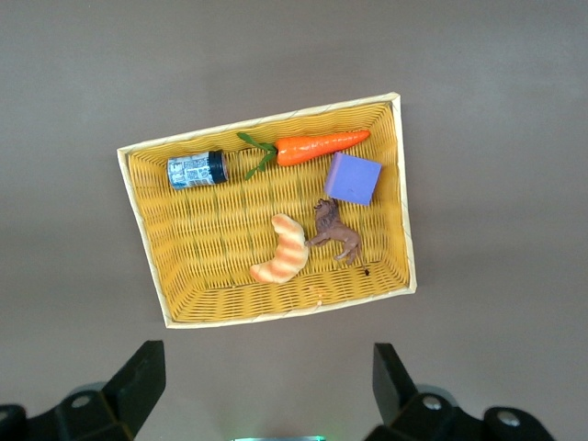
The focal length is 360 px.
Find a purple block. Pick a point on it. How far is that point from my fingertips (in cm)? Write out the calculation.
Where the fingertips would meet: at (272, 351), depth ≈ 16.4 cm
Purple block: at (352, 178), depth ≈ 49.4 cm
Ahead = object depth − fingertip depth = 49.4 − 16.4 = 33.0 cm
Right of the fingertips ≈ 8.9 cm
Down from the fingertips ≈ -12.0 cm
Total distance = √(ahead² + right² + down²) = √(33.0² + 8.9² + (-12.0)²) = 36.2 cm
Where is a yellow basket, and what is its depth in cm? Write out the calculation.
Location: (207, 233)
Edge pixels: (144, 244), (405, 192)
Apparent size = √((405 − 144)² + (244 − 192)²) = 266 px
Real size ≈ 38.2 cm
Depth = focal length × real size ÷ apparent size = 360 × 38.2 ÷ 266 = 51.7 cm
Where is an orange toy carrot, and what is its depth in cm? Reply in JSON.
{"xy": [292, 151], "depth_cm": 51.0}
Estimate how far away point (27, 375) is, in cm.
62.6
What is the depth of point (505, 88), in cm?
53.3
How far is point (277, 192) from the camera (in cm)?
55.8
